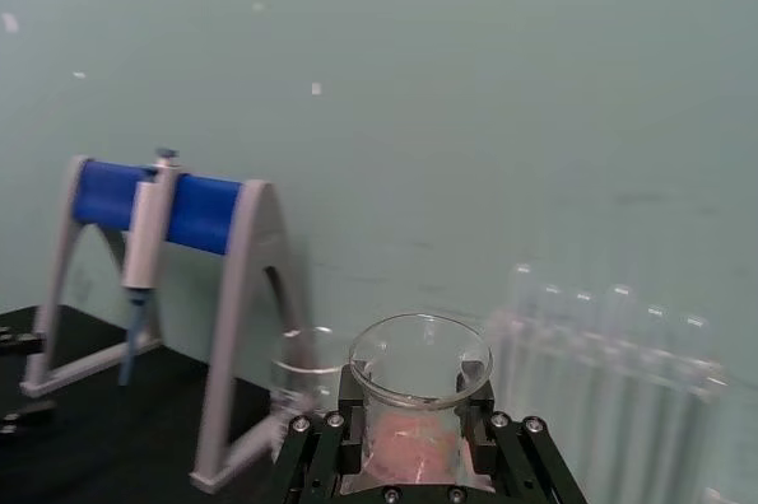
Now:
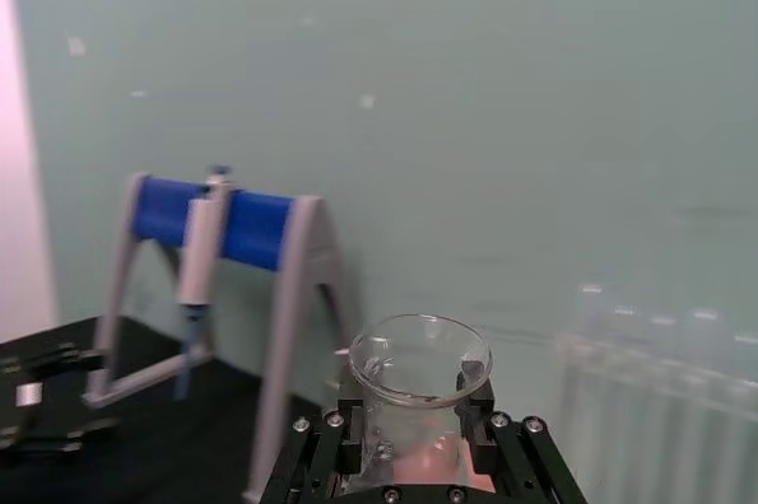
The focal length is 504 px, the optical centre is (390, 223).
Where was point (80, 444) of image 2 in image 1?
[16, 427]
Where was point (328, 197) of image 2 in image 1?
[275, 182]
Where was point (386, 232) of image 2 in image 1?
[333, 217]
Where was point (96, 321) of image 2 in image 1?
[35, 309]
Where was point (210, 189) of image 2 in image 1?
[157, 172]
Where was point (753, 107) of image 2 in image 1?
[664, 103]
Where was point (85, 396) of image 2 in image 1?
[23, 384]
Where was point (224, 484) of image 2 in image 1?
[170, 465]
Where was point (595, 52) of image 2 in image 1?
[529, 48]
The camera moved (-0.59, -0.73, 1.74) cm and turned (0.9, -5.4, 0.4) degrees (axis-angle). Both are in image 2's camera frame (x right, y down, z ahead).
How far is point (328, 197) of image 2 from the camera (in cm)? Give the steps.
Match in image 1: (275, 182)
Lens distortion: small
Without the rotation = (275, 182) rotated by (-0.9, 5.4, -0.4) degrees = (324, 191)
Disparity in y = 191 - 197 = -6 px, too small to triangulate
Depth ≈ 54.7 cm
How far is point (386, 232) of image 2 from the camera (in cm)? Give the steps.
Match in image 1: (333, 217)
Lens distortion: small
Without the rotation = (333, 217) rotated by (-0.9, 5.4, -0.4) degrees = (381, 225)
Disparity in y = 225 - 232 = -7 px, too small to triangulate
Depth ≈ 50.7 cm
